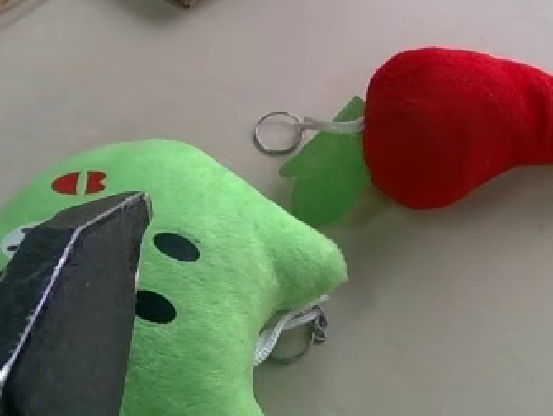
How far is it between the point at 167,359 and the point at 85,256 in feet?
0.200

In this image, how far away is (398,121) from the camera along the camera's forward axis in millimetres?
187

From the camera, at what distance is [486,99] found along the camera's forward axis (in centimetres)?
18.4

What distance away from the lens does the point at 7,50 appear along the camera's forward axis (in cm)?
24.9

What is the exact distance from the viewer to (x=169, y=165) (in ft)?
0.548

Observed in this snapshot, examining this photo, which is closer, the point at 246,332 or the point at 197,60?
the point at 246,332

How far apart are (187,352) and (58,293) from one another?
69 millimetres

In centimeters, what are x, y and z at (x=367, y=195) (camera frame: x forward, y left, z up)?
(21.0, -2.9, 0.4)

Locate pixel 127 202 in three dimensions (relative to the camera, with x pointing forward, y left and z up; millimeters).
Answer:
(99, 22, 1)

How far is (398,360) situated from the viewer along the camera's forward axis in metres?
0.183

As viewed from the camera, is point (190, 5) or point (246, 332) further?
point (190, 5)

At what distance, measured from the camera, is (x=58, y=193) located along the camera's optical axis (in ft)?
0.532

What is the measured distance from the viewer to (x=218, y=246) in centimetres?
15.3

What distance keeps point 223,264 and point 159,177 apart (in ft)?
0.096

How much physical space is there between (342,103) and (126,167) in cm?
9.0

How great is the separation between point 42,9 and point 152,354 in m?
0.181

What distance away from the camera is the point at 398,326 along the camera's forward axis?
188mm

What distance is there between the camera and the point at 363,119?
19.8 cm

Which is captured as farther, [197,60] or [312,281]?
[197,60]

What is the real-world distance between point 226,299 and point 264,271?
1.5 cm

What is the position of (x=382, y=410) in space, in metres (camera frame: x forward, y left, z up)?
(0.177, -0.028, -0.053)
